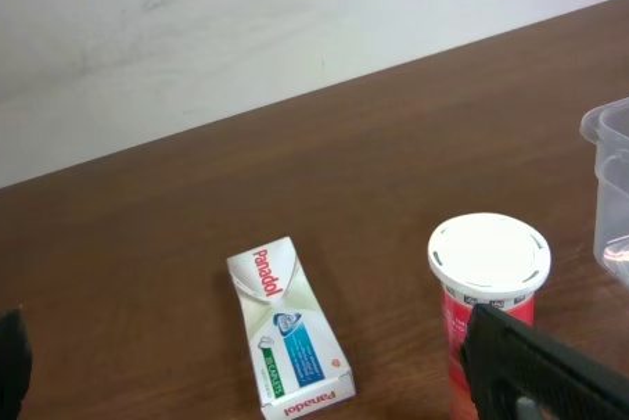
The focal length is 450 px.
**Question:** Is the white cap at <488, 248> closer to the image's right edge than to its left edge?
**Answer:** yes

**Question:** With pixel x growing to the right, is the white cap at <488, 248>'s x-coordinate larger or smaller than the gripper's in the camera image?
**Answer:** larger

